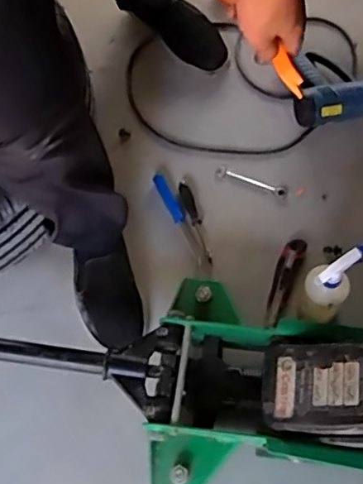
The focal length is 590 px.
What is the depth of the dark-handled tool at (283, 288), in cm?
106.8
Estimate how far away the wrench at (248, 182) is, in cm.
114.7
